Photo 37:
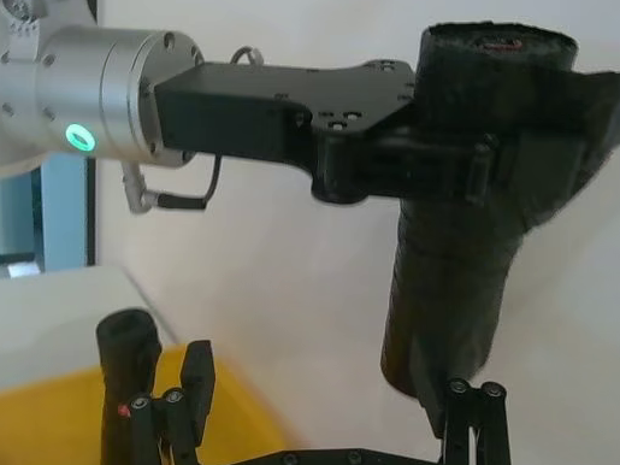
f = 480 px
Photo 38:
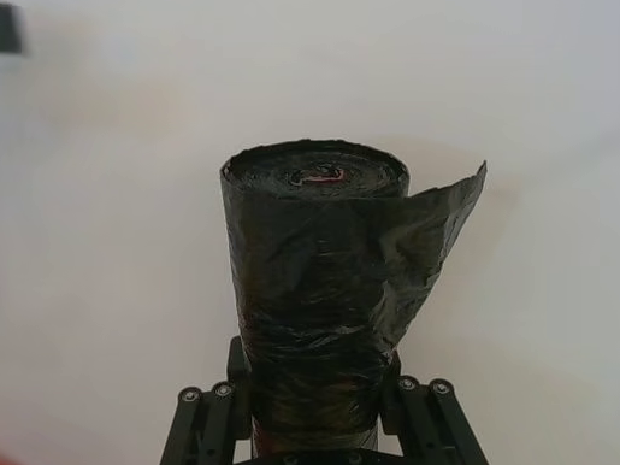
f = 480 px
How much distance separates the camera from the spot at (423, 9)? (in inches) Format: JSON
{"answer_in": 6.4}
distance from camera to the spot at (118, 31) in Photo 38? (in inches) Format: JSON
{"answer_in": 8.6}
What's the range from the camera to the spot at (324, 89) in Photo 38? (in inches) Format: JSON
{"answer_in": 7.3}
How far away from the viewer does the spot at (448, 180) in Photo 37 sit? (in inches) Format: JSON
{"answer_in": 5.7}
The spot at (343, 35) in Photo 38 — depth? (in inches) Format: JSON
{"answer_in": 6.9}
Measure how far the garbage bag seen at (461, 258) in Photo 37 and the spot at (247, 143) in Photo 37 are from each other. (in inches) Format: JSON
{"answer_in": 3.5}
